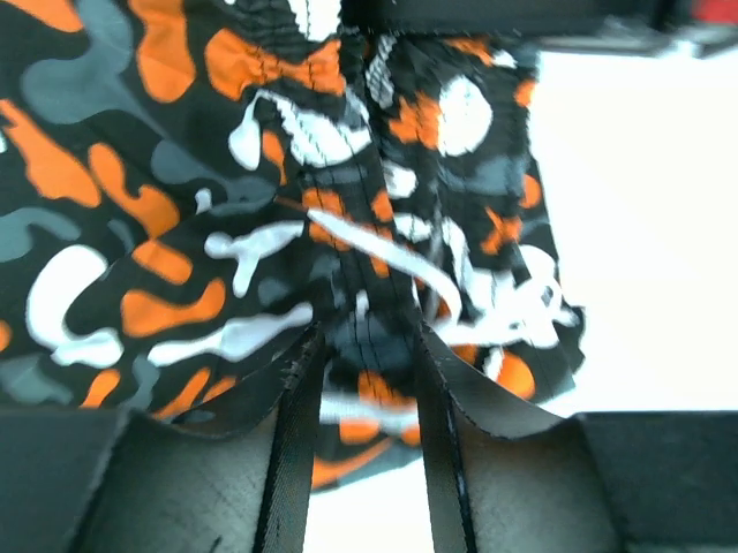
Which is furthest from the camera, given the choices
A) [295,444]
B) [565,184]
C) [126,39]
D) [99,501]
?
[565,184]

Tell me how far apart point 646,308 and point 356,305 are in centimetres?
15.6

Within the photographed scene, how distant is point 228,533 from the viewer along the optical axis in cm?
6.1

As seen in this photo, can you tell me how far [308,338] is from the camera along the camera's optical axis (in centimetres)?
12.7

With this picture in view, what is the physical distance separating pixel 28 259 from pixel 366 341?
0.117 m

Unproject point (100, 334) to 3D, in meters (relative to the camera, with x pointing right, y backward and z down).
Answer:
(-0.093, -0.154, 0.018)

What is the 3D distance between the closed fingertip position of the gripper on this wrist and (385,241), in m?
0.034

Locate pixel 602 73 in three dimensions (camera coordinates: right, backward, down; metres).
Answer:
(0.114, -0.211, -0.101)

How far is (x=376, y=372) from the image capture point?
0.520ft

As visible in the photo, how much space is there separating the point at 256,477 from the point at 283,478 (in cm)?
1.9

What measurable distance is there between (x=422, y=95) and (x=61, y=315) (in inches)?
5.89

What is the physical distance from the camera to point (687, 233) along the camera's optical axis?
220mm

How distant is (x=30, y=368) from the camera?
0.148 meters

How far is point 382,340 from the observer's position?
0.160m

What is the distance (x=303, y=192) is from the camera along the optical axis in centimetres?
16.0

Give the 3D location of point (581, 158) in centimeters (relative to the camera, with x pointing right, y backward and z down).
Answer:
(10.4, -21.2, -6.0)

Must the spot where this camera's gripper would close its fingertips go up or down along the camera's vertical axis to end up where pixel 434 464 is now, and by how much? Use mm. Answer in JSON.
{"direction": "down", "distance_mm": 26}

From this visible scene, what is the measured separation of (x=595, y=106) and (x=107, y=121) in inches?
8.31

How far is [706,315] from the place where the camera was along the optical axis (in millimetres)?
223

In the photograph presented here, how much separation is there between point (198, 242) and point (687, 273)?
0.762 ft

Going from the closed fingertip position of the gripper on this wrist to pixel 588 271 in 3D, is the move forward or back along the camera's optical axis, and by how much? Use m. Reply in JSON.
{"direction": "forward", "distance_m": 0.066}

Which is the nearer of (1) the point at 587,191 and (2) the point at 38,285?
(2) the point at 38,285

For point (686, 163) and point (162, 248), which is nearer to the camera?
point (162, 248)

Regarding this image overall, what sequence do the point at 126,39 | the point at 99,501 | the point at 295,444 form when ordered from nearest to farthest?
the point at 99,501, the point at 295,444, the point at 126,39

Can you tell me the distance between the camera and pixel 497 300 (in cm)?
16.8

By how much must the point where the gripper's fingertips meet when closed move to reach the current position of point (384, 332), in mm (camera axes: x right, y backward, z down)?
(8, -11, 0)

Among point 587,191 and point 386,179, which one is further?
point 587,191
